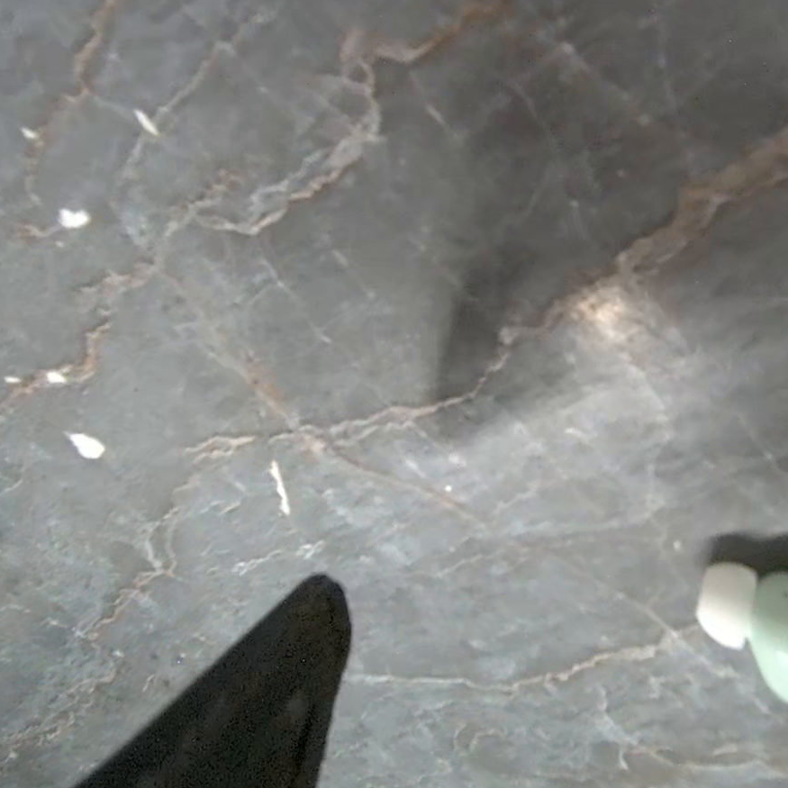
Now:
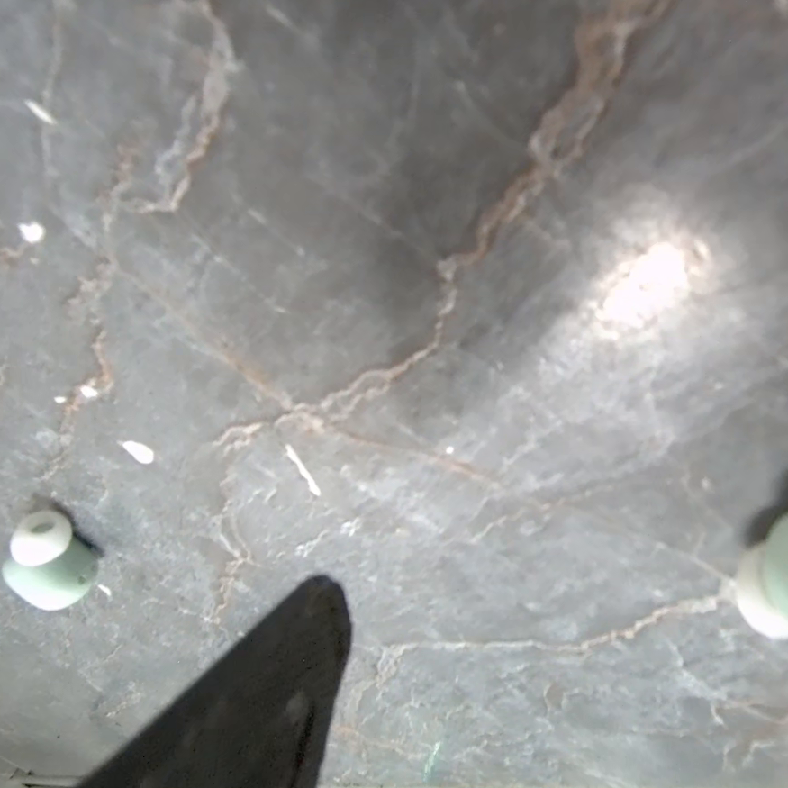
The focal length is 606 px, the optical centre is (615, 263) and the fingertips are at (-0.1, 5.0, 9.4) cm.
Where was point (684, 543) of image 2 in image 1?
[642, 595]
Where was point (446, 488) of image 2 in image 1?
[430, 523]
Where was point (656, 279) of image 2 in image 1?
[686, 376]
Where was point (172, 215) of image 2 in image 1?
[248, 238]
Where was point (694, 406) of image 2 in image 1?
[687, 479]
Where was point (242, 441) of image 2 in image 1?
[223, 452]
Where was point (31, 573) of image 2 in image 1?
out of view
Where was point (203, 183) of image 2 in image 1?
[297, 219]
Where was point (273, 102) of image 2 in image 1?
[399, 174]
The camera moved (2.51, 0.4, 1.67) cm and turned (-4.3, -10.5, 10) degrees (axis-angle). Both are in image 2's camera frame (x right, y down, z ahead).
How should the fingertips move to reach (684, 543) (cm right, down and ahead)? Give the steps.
In image 1: (642, 595)
Lens distortion: small
Without the rotation = (642, 595) rotated by (4.3, 10.5, -10) degrees = (806, 529)
Shift in x = 806 − 684 = 122 px
Pixels from centre = 806 − 615 = 191 px
Depth = (focal length × move right − pixels from centre × move ahead) / shift = (606 × 2.51 − 191 × 1.67) / 122 = (1521.06 − 318.97) / 122 = 1202.09 / 122 = 9.9 cm
Right of the camera ≈ 1.1 cm
Down from the camera ≈ 4.3 cm
From the fingertips = (right, down, depth) − fingertips = (1.1, 4.3, 9.9) − (-0.1, 5.0, 9.4) = (1.2, -0.7, 0.5) cm
Between the fingers? maybe
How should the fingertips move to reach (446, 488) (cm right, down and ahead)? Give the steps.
In image 1: (430, 523)
Lens distortion: small
Without the rotation = (430, 523) rotated by (4.3, 10.5, -10) degrees = (590, 481)
Shift in x = 590 − 446 = 144 px
Pixels from centre = 590 − 615 = -25 px
Depth = (focal length × move right − pixels from centre × move ahead) / shift = (606 × 2.51 − (-25) × 1.67) / 144 = (1521.06 − (-41.75)) / 144 = 1562.81 / 144 = 10.9 cm
Right of the camera ≈ -3.0 cm
Down from the camera ≈ 3.8 cm
From the fingertips = (right, down, depth) − fingertips = (-3.0, 3.8, 10.9) − (-0.1, 5.0, 9.4) = (-2.9, -1.2, 1.5) cm
Between the fingers? no
